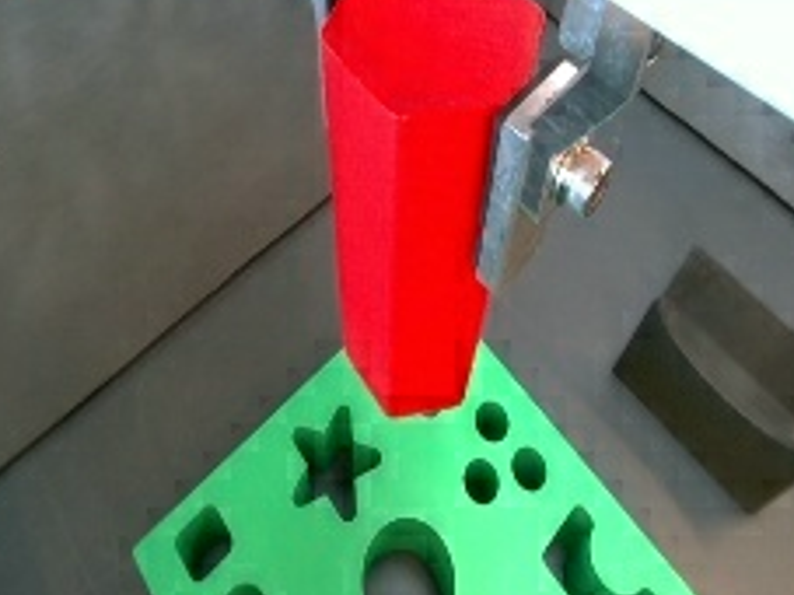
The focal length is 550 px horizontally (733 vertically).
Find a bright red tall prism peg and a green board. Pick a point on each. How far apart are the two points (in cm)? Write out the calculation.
Bright red tall prism peg: at (407, 187), depth ≈ 12.1 cm
Green board: at (512, 565), depth ≈ 31.4 cm
Difference across the image ≈ 15.2 cm
Depth difference = 31.4 − 12.1 = 19.3 cm
Total distance = √(difference across the image² + depth difference²) = √(15.2² + 19.3²) = 24.6 cm
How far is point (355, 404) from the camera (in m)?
0.35
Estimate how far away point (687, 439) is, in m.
0.40
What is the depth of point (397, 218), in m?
0.13
